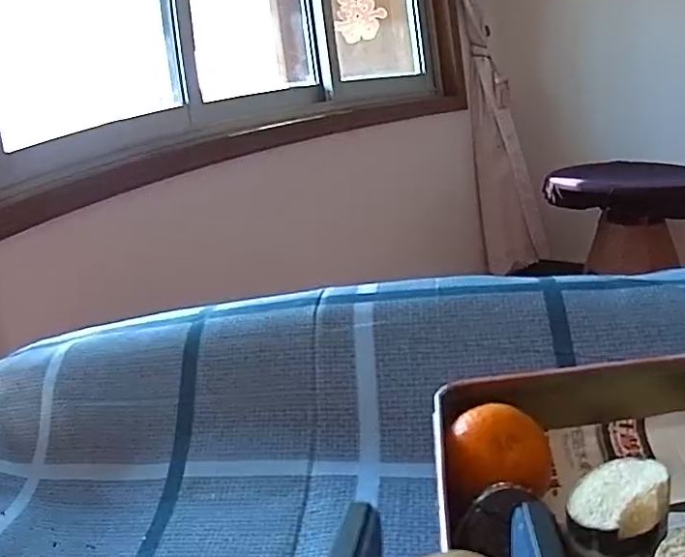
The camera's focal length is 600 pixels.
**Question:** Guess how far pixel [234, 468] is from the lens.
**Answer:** Maybe 0.286 m.

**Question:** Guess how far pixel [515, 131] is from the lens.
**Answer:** Maybe 2.257 m.

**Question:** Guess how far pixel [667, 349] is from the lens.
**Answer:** Maybe 0.273 m.

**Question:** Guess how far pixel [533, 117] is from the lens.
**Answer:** Maybe 2.393 m.

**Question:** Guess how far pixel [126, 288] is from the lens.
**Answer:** Maybe 1.235 m.

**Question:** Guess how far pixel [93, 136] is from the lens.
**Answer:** Maybe 1.202 m.

